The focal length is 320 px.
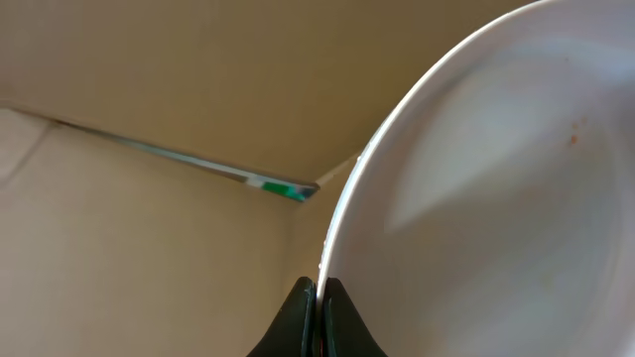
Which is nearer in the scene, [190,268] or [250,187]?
[190,268]

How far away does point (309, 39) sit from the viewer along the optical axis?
48.0 cm

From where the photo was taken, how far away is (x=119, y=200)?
76.6 centimetres

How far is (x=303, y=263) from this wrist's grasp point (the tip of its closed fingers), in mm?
758

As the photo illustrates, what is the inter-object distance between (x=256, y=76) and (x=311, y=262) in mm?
457

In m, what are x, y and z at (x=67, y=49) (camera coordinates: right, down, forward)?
(-0.394, -0.204, 0.499)

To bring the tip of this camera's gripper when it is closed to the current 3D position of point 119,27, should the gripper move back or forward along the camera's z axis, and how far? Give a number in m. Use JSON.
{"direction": "forward", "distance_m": 0.366}

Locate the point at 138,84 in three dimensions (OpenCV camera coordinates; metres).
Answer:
(-0.324, -0.170, 0.571)

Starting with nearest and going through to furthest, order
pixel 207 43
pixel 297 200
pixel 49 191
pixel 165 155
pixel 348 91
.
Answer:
pixel 207 43, pixel 348 91, pixel 49 191, pixel 165 155, pixel 297 200

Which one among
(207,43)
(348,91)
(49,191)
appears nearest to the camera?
(207,43)

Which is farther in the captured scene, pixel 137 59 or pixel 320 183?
pixel 320 183

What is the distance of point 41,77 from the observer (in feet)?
1.822

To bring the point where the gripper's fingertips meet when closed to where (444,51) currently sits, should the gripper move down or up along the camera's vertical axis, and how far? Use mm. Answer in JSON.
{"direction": "up", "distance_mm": 233}

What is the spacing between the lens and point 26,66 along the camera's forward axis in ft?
1.740

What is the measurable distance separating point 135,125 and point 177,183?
20.4 cm

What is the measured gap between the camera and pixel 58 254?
0.675 m

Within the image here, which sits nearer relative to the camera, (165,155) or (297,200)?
(165,155)

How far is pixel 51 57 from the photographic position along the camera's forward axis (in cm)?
51.3

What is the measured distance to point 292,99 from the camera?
0.603 metres

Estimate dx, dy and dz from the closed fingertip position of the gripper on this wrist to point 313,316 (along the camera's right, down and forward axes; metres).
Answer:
(-0.001, 0.000, -0.017)

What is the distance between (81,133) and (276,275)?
60.5cm

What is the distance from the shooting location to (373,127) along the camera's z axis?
67.8 centimetres

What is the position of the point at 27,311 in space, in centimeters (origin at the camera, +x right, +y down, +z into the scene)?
(-56.9, 25.8, 62.1)

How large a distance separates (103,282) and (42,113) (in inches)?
14.74

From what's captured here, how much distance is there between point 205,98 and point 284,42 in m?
0.208

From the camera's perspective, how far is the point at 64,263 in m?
0.675

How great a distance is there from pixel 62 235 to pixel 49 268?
0.227 ft
